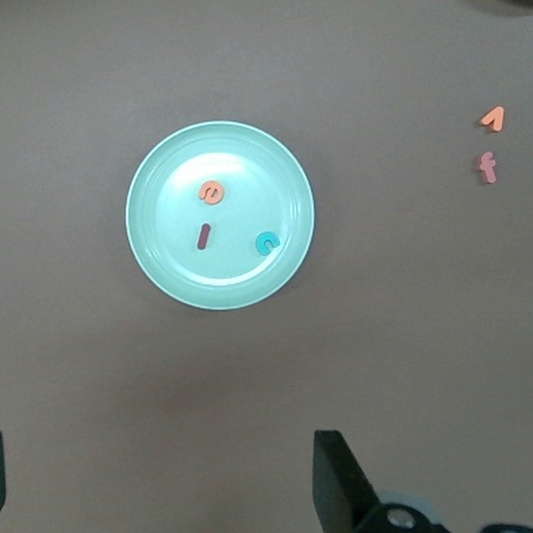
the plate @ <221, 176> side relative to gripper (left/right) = right
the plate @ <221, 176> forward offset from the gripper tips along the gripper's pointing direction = 41cm
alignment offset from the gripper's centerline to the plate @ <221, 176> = right 4cm, up 10cm
